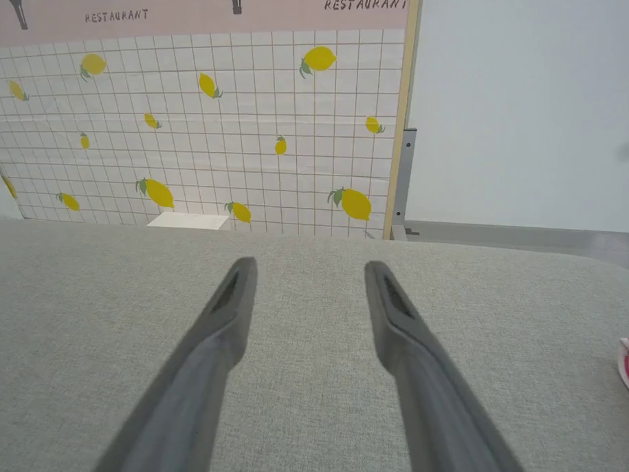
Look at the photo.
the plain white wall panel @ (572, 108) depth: 89.5 cm.
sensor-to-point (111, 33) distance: 80.4 cm.
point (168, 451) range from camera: 5.9 cm.
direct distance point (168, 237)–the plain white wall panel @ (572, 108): 103.2 cm.
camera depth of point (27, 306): 30.7 cm.
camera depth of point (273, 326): 29.0 cm.
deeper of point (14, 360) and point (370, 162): Point (370, 162).
